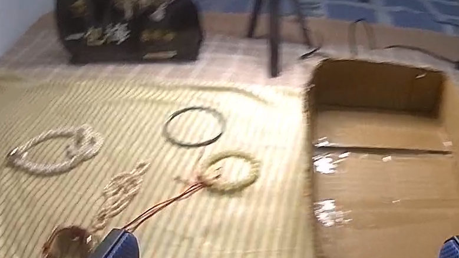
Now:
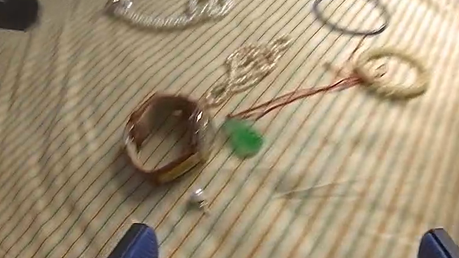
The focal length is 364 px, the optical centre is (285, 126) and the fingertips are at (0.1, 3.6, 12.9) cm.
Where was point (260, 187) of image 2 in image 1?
out of view
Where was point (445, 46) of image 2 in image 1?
[274, 133]
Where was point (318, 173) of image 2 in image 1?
out of view
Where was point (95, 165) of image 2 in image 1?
out of view
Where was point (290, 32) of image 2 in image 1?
[147, 156]
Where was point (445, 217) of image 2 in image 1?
out of view
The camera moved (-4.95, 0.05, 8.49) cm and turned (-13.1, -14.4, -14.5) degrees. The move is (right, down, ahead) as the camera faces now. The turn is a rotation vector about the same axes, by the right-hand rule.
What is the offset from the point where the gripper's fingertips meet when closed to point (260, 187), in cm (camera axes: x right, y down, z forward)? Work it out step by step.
Match in image 1: out of view, so can't triangulate
Estimated depth ≈ 21.4 cm
Right of the camera = (x - centre x) · depth / focal length = (260 - 285) · 21.4 / 364 = -1.5 cm
Down from the camera = (y - centre y) · depth / focal length = (187 - 126) · 21.4 / 364 = 3.6 cm
From the fingertips = (right, down, depth) - fingertips = (-1.5, 3.6, 21.4) - (0.1, 3.6, 12.9) = (-1.6, 0.0, 8.5) cm
Between the fingers? no
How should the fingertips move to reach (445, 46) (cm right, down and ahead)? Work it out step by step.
Match in image 1: (274, 133)
Lens distortion: too large to triangulate
Estimated depth ≈ 30.2 cm
Right of the camera ≈ 14.5 cm
Down from the camera ≈ -7.3 cm
From the fingertips = (right, down, depth) - fingertips = (14.5, -7.3, 30.2) - (0.1, 3.6, 12.9) = (14.4, -10.9, 17.3) cm
Between the fingers? no
